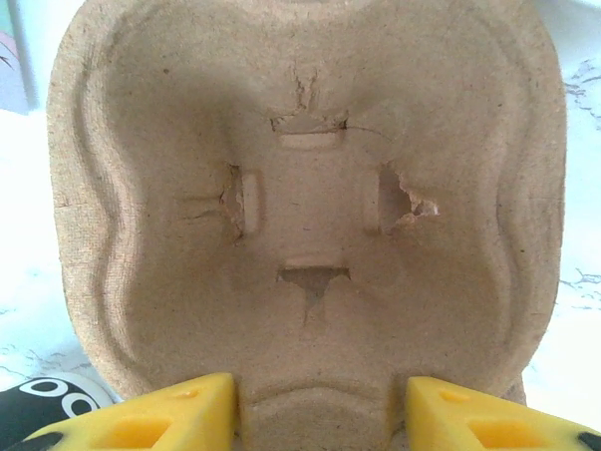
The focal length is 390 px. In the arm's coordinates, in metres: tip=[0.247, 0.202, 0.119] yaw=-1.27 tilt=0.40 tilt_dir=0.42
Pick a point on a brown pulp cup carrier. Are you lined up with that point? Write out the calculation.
Brown pulp cup carrier: at (299, 200)
Spot straight below the gripper: (320, 392)
Error right in the image ≈ -0.009 m
Error up in the image ≈ 0.048 m
Image right, in the arm's axes = (cos(yaw), sin(yaw)) = (cos(-1.27), sin(-1.27)) = (0.296, -0.955)
Image up, in the arm's axes = (-sin(yaw), cos(yaw)) = (0.955, 0.296)
Move = error right × image right + error up × image up = -0.009 × (0.296, -0.955) + 0.048 × (0.955, 0.296) = (0.043, 0.023) m
Target = tip + move = (0.247, 0.202) + (0.043, 0.023) = (0.290, 0.225) m
Length of the move = √(0.043² + 0.023²) = 0.049 m
Lined up (within 0.02 m)? 0.049 ≥ 0.02, so no
